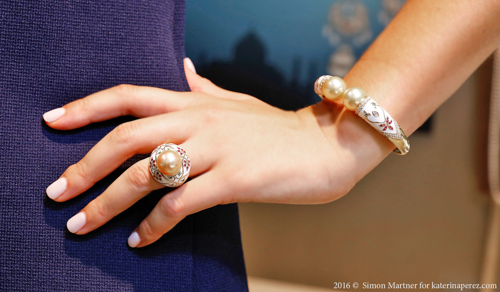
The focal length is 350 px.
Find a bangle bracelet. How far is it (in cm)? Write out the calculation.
Pixel: (363, 109)
Edges: (320, 77), (409, 144)
Span in the image = √((409 - 320)² + (144 - 77)²) = 111 px
True span ≈ 6.1 cm
Depth = focal length · true span / span in the image = 350 · 6.1 / 111 = 19.2 cm
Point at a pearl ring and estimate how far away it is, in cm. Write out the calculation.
Pixel: (169, 164)
Edges: (160, 144), (179, 186)
Span in the image = √((179 - 160)² + (186 - 144)²) = 46 px
True span ≈ 2.2 cm
Depth = focal length · true span / span in the image = 350 · 2.2 / 46 = 16.7 cm
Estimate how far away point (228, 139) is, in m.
0.189
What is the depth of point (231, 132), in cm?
19.1
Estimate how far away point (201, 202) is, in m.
0.183
